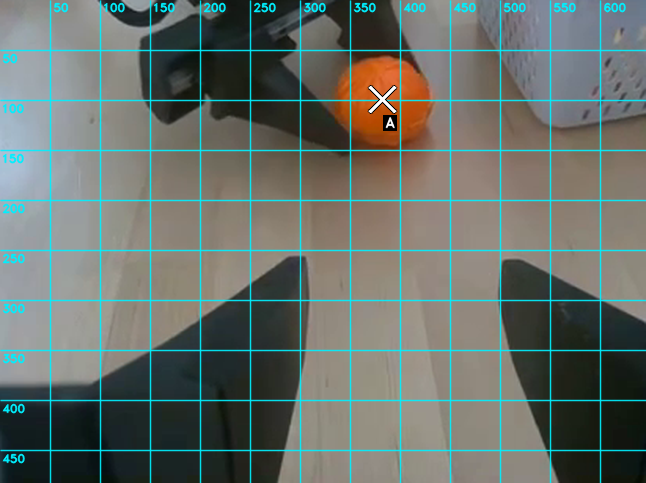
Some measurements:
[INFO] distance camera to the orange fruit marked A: 26.3 cm
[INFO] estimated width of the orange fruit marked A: 5.1 cm
